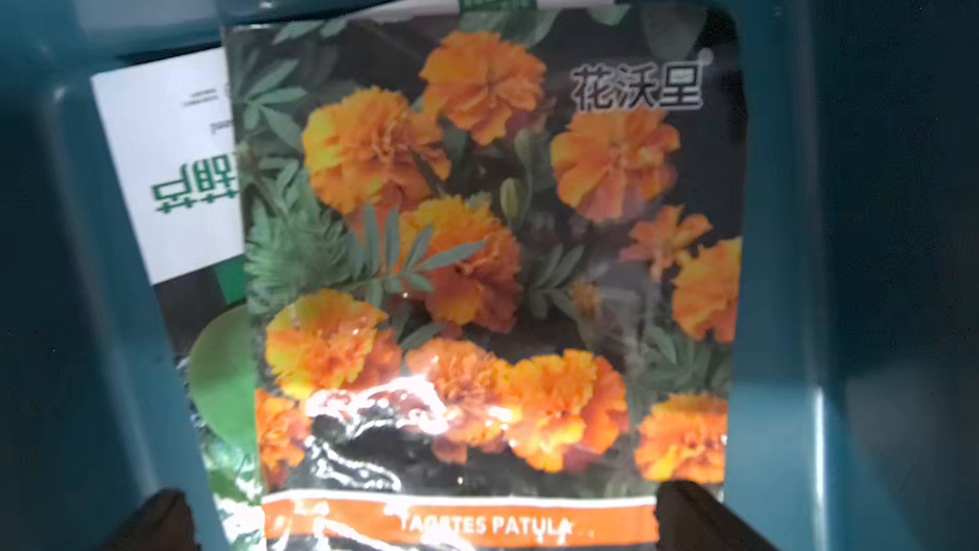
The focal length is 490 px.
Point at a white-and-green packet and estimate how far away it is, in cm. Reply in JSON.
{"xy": [179, 170], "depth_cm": 11.6}
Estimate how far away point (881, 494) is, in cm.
10.8
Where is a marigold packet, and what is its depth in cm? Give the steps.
Position in the image: (491, 283)
Opposite edges: (256, 354), (732, 343)
Size in the image = √((732 − 256)² + (354 − 343)²) = 476 px
Real size ≈ 11.0 cm
Distance = focal length × real size / size in the image = 490 × 11.0 / 476 = 11.3 cm
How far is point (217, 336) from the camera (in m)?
0.120
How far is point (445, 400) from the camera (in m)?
0.116
